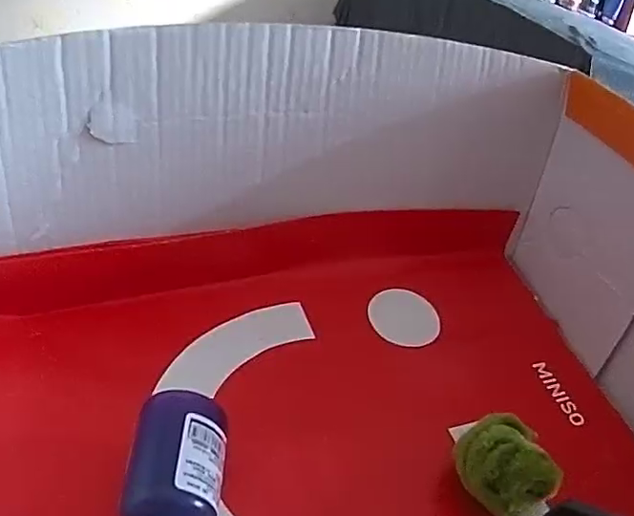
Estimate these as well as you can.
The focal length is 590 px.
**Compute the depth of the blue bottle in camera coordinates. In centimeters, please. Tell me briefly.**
About 13.9 centimeters.

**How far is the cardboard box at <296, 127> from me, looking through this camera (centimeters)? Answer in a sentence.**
It's roughly 21.7 centimeters from the lens.

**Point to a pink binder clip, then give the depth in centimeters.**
I can't see the pink binder clip here.

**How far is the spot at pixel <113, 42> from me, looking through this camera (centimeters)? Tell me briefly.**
Somewhere near 17.2 centimeters.

